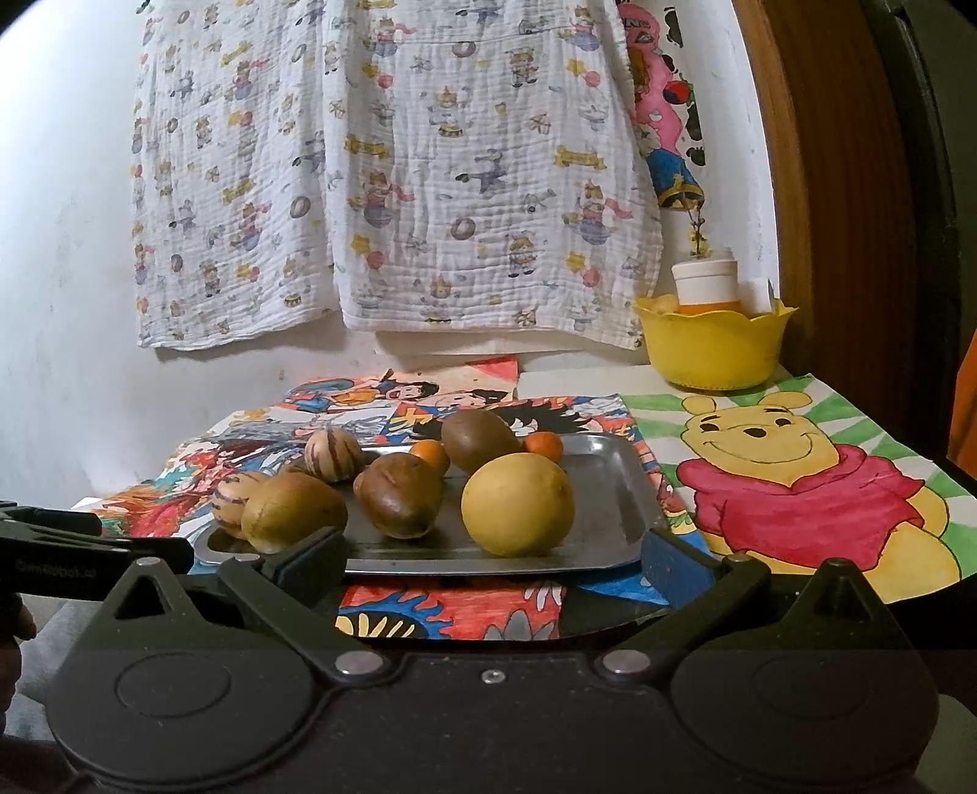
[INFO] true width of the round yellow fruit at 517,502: 60 millimetres.
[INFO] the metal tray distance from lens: 317 millimetres.
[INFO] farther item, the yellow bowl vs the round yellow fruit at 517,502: The yellow bowl.
